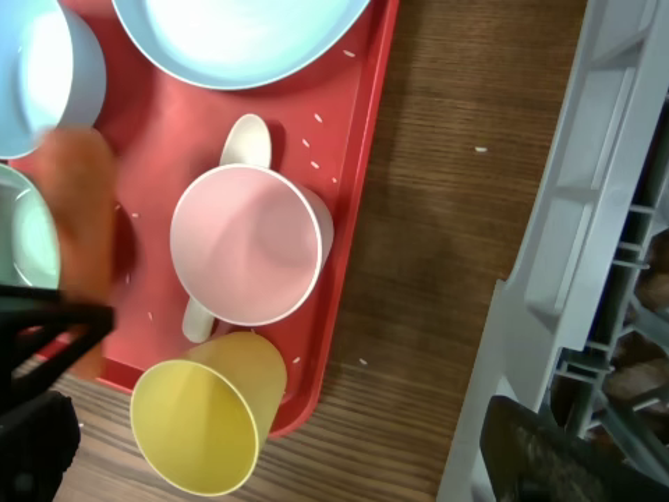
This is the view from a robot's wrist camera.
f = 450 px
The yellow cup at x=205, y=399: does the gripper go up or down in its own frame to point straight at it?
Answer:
down
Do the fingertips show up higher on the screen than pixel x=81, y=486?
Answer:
Yes.
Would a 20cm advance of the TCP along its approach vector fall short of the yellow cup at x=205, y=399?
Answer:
No.
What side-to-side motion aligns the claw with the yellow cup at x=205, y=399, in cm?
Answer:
4.6 left
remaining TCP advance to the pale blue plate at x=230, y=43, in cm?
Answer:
23.8
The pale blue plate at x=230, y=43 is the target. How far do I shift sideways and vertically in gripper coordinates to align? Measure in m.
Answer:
0.029 left, 0.071 up
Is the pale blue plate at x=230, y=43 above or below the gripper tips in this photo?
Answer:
Above.
